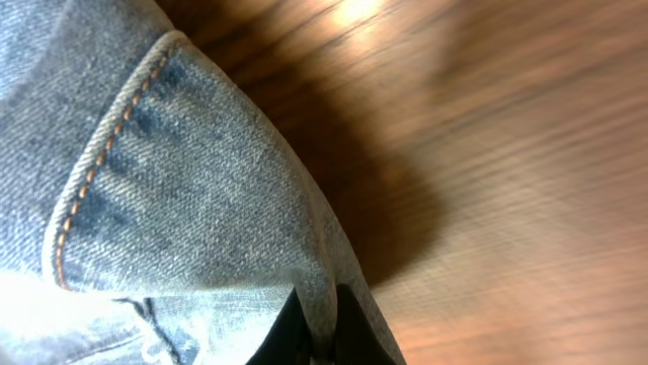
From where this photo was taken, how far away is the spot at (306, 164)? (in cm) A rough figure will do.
approx. 14 centimetres
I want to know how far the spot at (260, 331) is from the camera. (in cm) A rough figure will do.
approx. 17 centimetres
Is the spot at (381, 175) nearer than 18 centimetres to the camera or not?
yes
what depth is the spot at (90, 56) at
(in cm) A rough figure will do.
approx. 9 centimetres
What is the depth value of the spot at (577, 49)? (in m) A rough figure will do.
approx. 0.09 metres
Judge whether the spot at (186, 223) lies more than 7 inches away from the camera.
no
